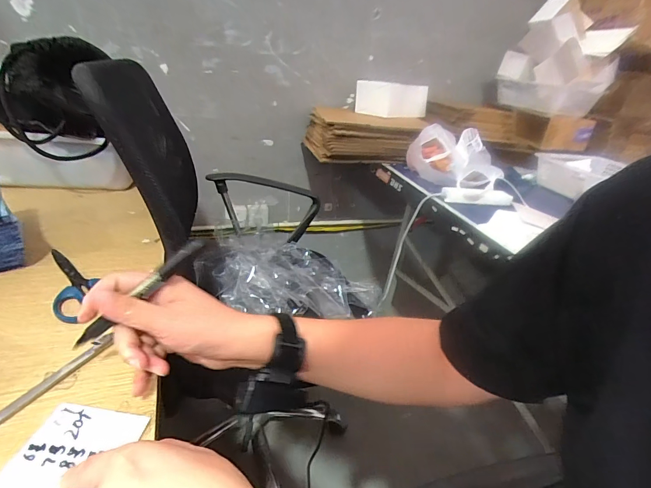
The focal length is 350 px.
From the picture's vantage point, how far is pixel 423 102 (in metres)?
1.432

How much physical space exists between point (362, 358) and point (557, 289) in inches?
7.78

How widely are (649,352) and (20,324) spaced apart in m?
0.577

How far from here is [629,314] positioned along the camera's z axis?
21.3cm

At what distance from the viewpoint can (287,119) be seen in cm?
138.8

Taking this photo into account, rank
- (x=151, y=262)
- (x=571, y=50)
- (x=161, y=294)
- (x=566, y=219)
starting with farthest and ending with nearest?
(x=571, y=50), (x=151, y=262), (x=161, y=294), (x=566, y=219)

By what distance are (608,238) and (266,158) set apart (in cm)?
129.8

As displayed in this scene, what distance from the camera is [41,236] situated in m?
0.582

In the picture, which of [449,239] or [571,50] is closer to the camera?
[571,50]

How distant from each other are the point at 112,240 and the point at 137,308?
34.7cm

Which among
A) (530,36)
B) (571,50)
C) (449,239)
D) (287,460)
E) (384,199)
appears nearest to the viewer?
(287,460)

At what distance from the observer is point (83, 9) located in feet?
3.505

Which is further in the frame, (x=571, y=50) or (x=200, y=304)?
(x=571, y=50)

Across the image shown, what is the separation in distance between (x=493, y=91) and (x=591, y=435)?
171.2 cm

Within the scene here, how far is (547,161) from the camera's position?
1248 millimetres

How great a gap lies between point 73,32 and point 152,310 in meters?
1.232

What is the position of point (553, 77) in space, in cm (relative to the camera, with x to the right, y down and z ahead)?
(81.5, -59.6, 125.8)

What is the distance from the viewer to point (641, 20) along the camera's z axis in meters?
1.166

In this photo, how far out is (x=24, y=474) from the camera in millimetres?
272

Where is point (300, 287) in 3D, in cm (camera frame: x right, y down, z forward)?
(-6.1, 10.7, 85.3)

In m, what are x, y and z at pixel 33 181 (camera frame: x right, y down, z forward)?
(-0.629, -0.135, 0.757)

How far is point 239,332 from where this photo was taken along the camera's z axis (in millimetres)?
342

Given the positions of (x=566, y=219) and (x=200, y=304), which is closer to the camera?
(x=566, y=219)
